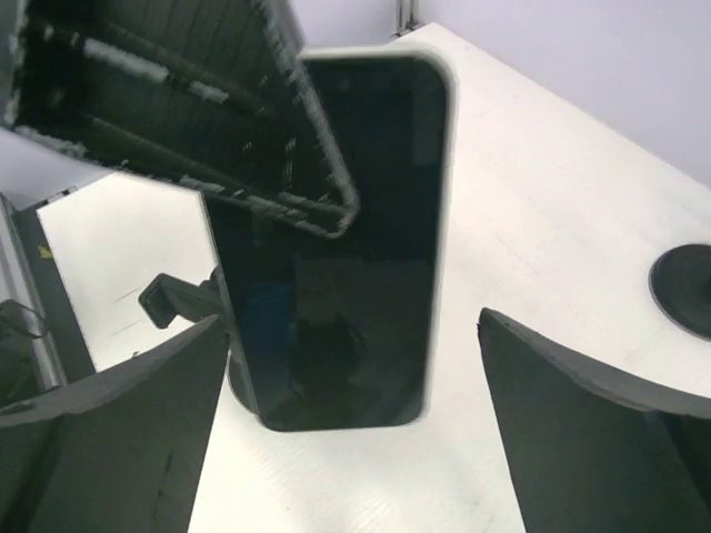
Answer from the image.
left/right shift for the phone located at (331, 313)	left 7 mm
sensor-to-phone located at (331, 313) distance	150 mm
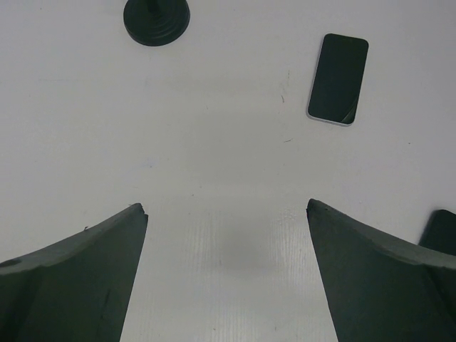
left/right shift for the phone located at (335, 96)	right 160 mm
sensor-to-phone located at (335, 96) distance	414 mm
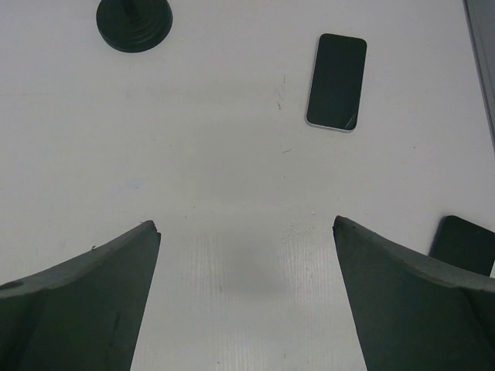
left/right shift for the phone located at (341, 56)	right 135 mm
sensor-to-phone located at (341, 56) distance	433 mm
